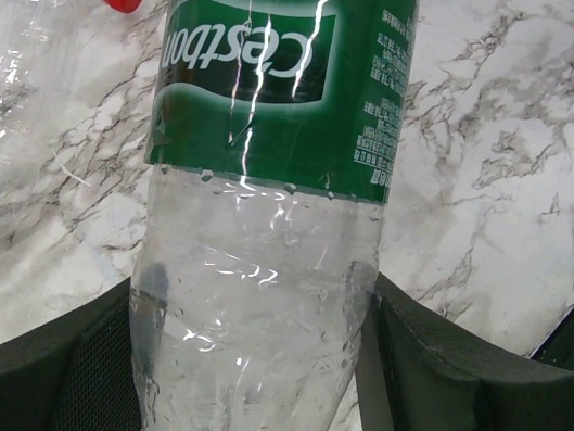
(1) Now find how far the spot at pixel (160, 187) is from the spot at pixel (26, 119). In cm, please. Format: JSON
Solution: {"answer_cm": 29.1}
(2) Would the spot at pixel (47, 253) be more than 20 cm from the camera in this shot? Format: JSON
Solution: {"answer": true}
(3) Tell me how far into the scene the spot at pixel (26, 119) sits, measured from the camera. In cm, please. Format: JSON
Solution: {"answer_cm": 33.1}
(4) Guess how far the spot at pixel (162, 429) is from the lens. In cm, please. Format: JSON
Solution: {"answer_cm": 9.8}
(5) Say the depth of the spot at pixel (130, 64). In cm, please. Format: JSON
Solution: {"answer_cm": 36.0}
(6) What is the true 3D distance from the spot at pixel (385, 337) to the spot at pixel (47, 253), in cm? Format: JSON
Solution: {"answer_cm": 27.1}
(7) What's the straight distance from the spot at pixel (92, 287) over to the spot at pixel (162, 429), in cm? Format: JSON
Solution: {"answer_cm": 22.6}
